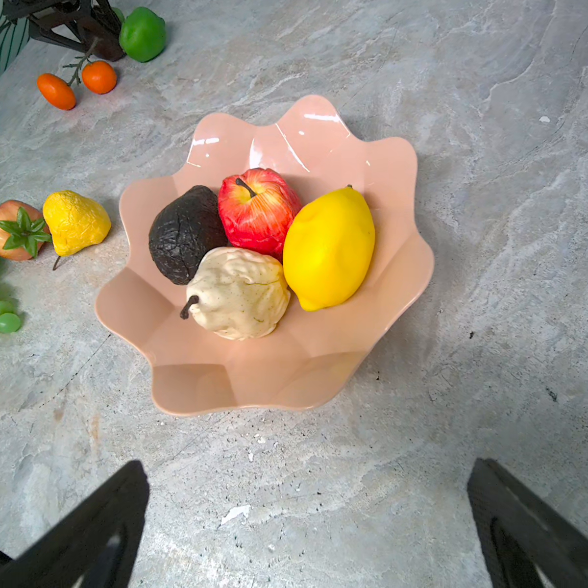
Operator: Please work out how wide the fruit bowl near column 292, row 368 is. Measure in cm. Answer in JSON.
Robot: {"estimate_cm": 23.6}
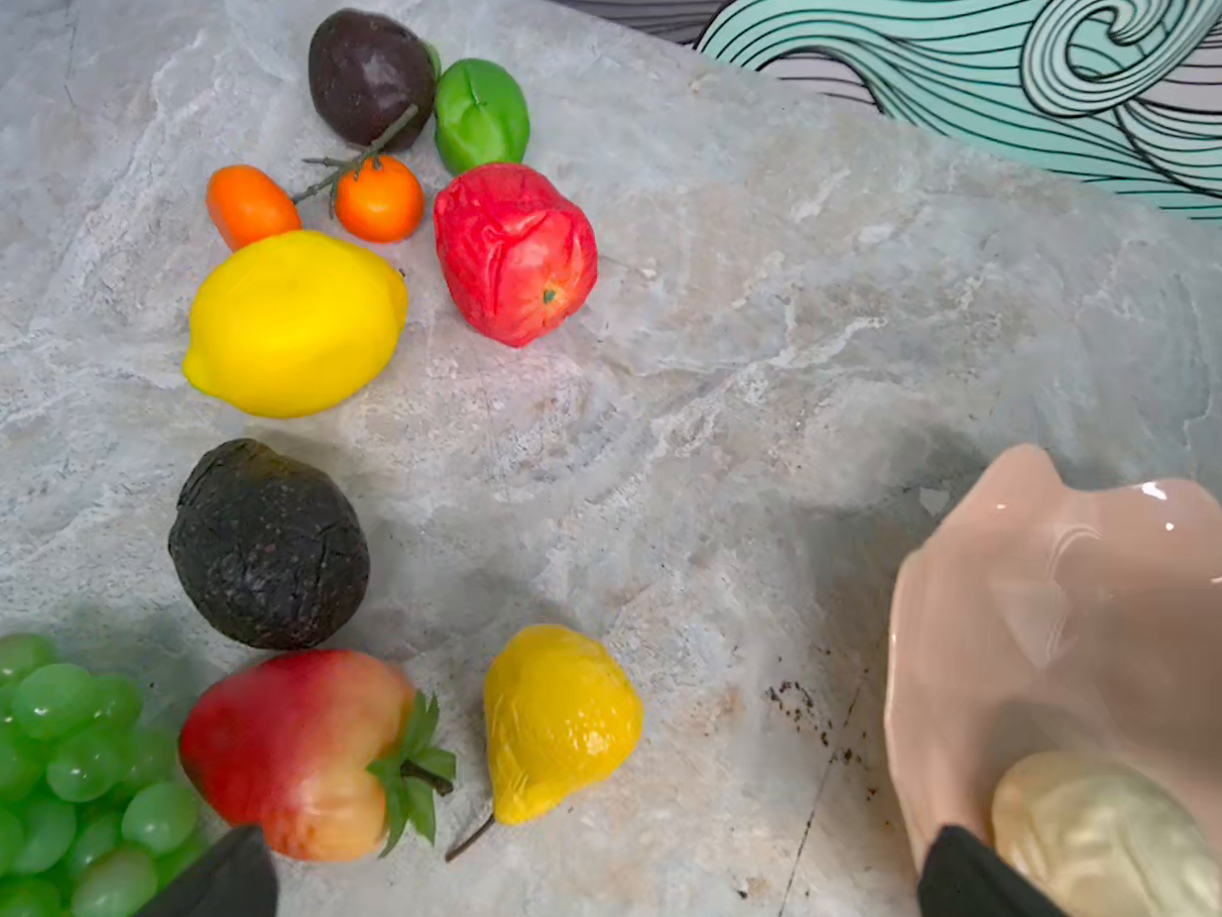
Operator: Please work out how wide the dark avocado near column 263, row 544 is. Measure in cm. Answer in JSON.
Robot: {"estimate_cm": 6.5}
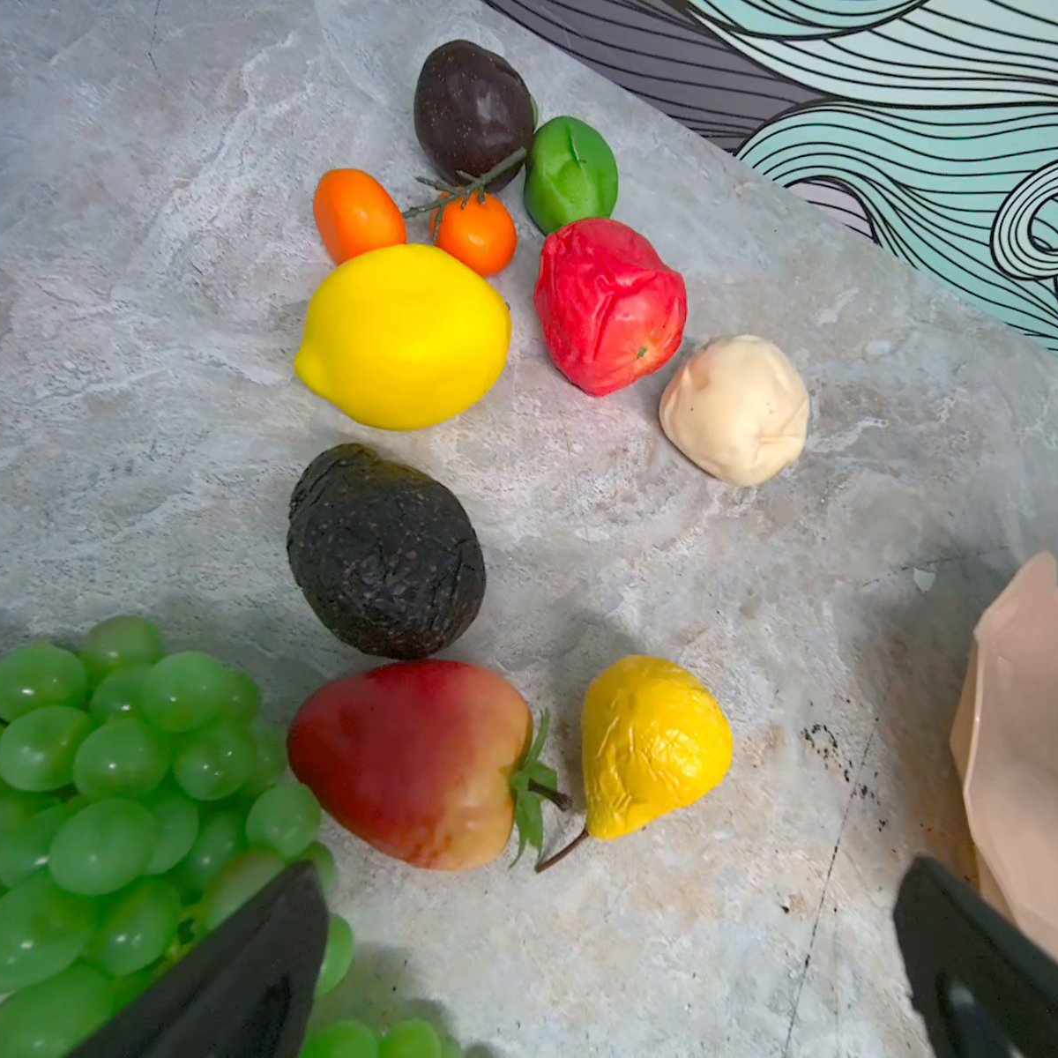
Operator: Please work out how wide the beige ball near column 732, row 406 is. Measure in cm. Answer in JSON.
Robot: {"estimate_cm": 6.4}
